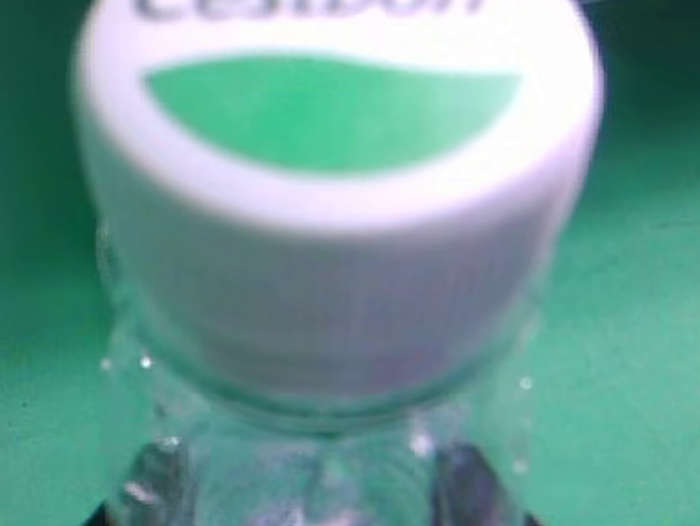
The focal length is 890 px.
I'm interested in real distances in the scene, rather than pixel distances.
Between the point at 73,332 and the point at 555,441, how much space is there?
0.690 feet

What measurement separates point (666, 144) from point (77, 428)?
31.1 centimetres

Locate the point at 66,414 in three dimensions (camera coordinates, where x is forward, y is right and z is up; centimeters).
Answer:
(36.6, -11.8, -6.3)

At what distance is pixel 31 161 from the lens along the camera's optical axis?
1.387 feet

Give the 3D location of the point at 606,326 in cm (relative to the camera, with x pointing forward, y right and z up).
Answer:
(40.5, 11.3, -2.8)

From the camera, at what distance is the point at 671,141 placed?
0.457 meters

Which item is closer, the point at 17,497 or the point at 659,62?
the point at 17,497

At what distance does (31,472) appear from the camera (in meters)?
0.353

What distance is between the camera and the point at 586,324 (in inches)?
15.93

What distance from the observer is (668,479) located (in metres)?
0.373

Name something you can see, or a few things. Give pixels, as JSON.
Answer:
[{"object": "water bottle", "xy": [324, 470]}]

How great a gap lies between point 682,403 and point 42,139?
12.46 inches

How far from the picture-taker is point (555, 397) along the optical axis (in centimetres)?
38.7

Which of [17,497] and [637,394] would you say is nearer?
[17,497]

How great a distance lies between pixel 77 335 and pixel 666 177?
0.288 metres

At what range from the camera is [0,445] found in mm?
358

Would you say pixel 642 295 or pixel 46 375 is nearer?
pixel 46 375

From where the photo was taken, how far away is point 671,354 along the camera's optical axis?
0.401 m
